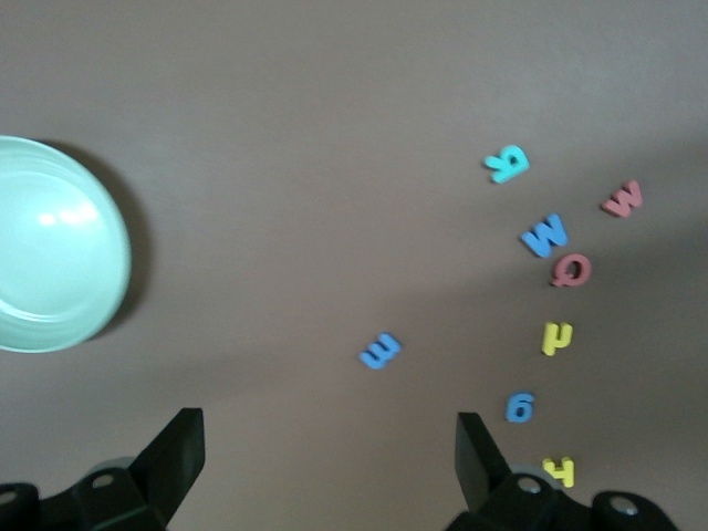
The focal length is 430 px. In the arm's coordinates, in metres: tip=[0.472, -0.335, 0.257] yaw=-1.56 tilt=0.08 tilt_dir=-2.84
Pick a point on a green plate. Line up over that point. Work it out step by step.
Green plate: pixel (64, 246)
Spot straight below the gripper: (341, 290)
Gap right in the image ≈ -0.262 m
Gap up in the image ≈ 0.051 m
Image right, in the arm's axes = (cos(yaw), sin(yaw)) = (cos(-1.56), sin(-1.56)) = (0.011, -1.000)
Image up, in the arm's axes = (-sin(yaw), cos(yaw)) = (1.000, 0.011)
Move = gap right * image right + gap up * image up = -0.262 * (0.011, -1.000) + 0.051 * (1.000, 0.011) = (0.048, 0.263) m
Goal = tip + move = (0.472, -0.335) + (0.048, 0.263) = (0.520, -0.072) m
Distance to move = sqrt(0.048^2 + 0.263^2) = 0.267 m
Lined up before moving (within 0.02 m)? 0.267 >= 0.02, so no
